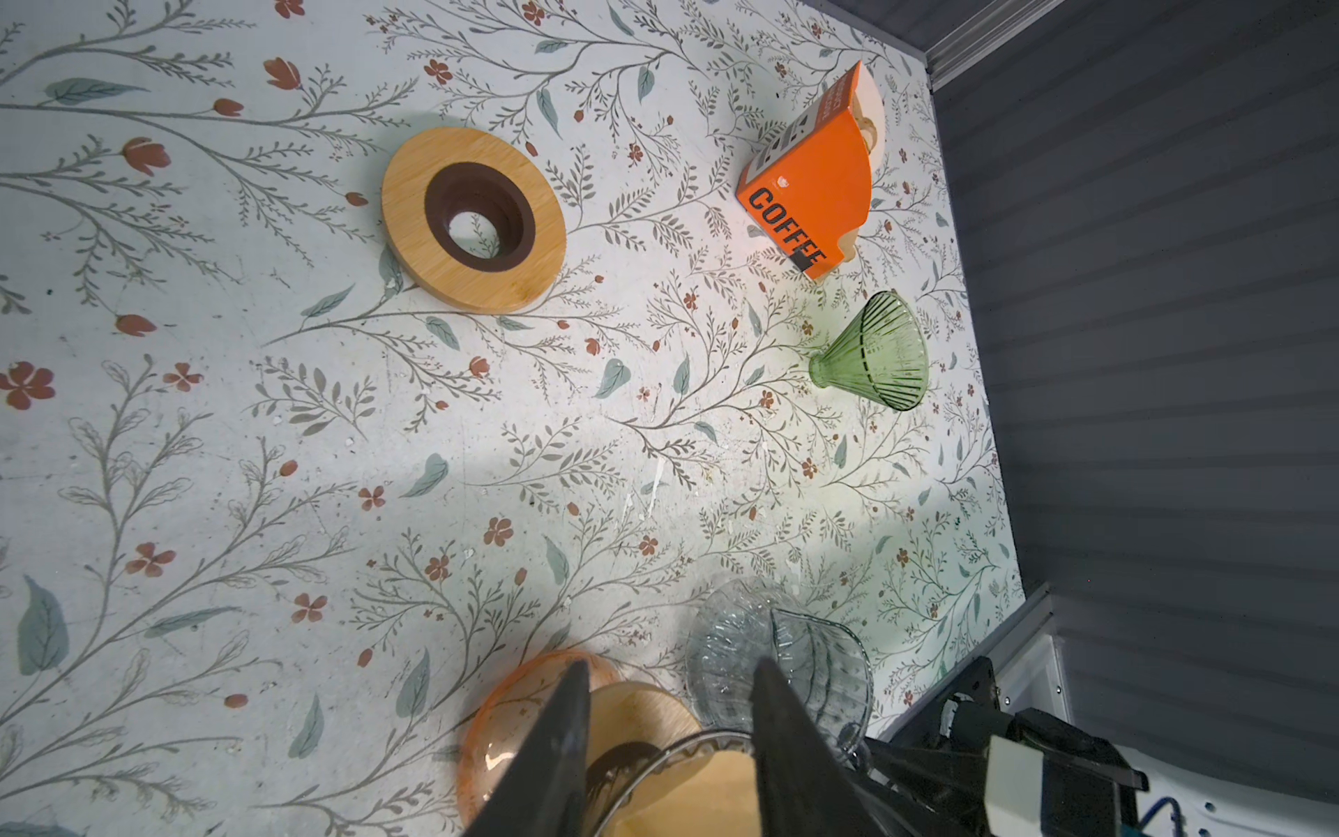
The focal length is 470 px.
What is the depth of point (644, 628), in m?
0.328
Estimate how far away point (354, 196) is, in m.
0.260
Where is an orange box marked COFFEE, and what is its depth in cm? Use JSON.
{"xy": [806, 184], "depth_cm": 38.2}
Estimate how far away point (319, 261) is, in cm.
24.8
